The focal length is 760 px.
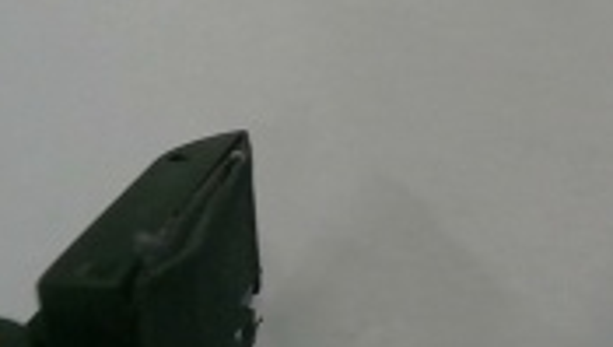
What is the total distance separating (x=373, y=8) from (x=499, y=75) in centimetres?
2.6

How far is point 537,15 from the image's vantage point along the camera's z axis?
5.04 inches

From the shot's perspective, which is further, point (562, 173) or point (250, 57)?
point (250, 57)

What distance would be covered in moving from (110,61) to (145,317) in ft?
0.27

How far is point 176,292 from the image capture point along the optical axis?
73 millimetres

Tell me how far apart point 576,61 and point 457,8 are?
2.3 centimetres

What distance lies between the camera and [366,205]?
11.9cm

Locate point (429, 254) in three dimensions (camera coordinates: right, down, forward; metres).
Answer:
(0.019, 0.012, 0.114)

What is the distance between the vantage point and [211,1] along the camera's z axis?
0.14m

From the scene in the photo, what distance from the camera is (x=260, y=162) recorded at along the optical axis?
12.6 cm

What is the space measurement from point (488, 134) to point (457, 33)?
0.068ft

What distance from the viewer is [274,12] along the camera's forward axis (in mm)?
139

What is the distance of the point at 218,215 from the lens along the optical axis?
0.08 metres

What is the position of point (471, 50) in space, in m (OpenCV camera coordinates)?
(0.028, -0.021, 0.128)

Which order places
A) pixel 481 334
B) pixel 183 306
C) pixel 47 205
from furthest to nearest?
pixel 47 205
pixel 481 334
pixel 183 306

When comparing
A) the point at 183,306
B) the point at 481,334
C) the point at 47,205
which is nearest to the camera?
the point at 183,306

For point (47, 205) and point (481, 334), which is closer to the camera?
point (481, 334)

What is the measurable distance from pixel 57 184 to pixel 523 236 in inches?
2.94

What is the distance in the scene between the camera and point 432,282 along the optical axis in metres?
0.11

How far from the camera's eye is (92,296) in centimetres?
6.7

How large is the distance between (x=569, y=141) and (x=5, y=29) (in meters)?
0.10

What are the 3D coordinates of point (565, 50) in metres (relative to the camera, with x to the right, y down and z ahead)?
(0.044, -0.021, 0.124)
